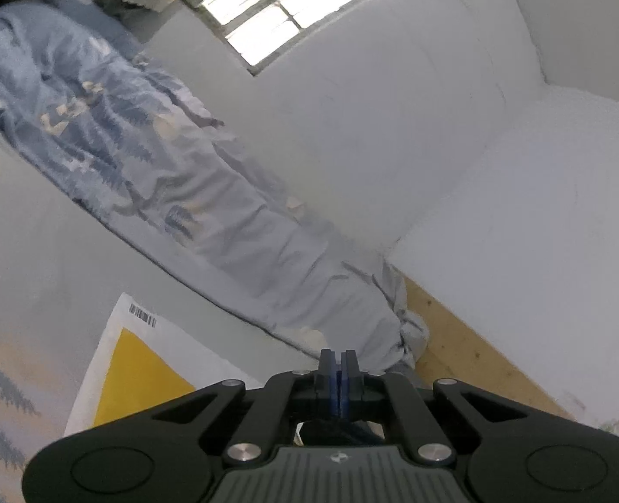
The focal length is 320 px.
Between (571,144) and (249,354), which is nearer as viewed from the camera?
(249,354)

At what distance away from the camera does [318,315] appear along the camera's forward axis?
0.910 m

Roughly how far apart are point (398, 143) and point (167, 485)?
165.2 centimetres

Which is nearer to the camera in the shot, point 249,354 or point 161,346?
point 161,346

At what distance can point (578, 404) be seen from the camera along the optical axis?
737 mm

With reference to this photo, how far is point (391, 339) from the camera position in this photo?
103.2 cm

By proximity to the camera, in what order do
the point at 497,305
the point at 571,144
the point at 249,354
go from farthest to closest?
the point at 571,144, the point at 497,305, the point at 249,354

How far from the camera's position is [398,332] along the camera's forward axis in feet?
3.504

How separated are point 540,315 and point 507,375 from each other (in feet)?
0.977

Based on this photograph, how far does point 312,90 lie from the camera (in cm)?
125.9

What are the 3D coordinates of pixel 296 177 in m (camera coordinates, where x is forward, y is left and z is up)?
(1.373, 0.060, 0.317)

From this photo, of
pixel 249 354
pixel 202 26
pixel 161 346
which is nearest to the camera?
pixel 161 346

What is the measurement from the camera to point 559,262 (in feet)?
3.566

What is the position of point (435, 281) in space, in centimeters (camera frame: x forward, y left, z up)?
(144.6, -59.7, -13.6)

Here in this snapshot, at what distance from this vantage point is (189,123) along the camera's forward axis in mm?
781

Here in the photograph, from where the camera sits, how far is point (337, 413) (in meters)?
0.094

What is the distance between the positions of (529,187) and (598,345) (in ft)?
2.998

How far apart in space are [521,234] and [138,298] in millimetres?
1525

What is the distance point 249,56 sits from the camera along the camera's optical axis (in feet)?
3.937

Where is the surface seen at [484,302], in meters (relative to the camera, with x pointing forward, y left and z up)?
(1.224, -0.745, -0.207)

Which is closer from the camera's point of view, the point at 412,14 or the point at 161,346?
the point at 161,346

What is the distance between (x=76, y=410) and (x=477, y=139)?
82.82 inches

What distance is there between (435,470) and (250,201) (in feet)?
2.834
